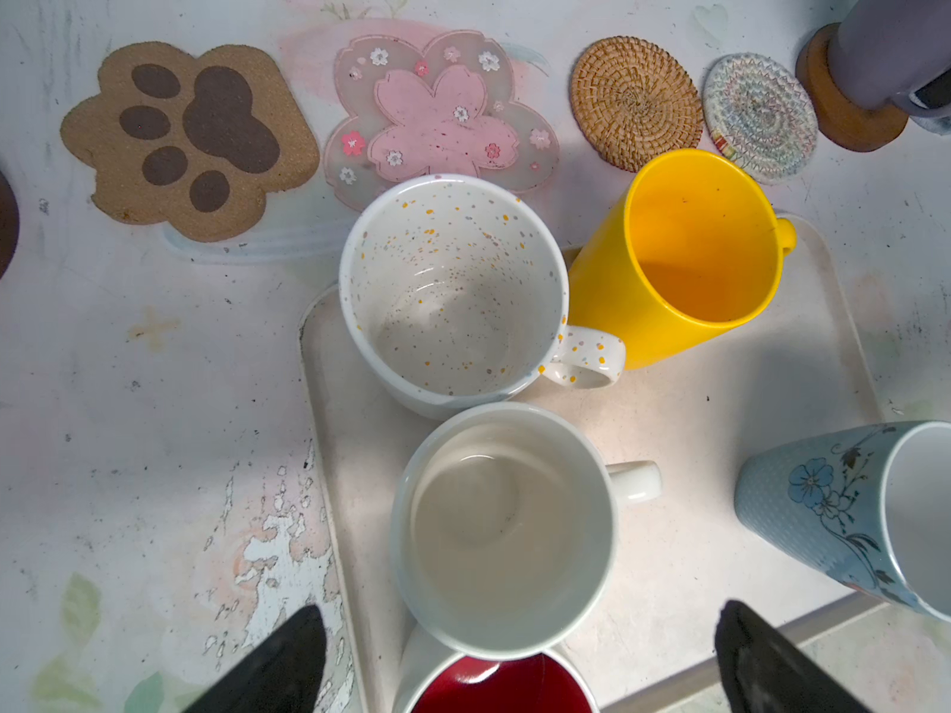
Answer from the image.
> Name the object, the speckled cream mug located at x=452, y=268 or the brown disc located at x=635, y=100, that is closer to the gripper's fingertips.
speckled cream mug
> As the image shows it, is the light blue mug located at x=849, y=479 left or right of the speckled cream mug located at x=452, y=268?
right
> Direction in the image for moving the light blue mug located at x=849, y=479 to the speckled cream mug located at x=452, y=268? Answer up or down.
up
> When the brown disc is moved over to the light blue mug located at x=849, y=479, does it end up farther from the camera or closer to it?
closer
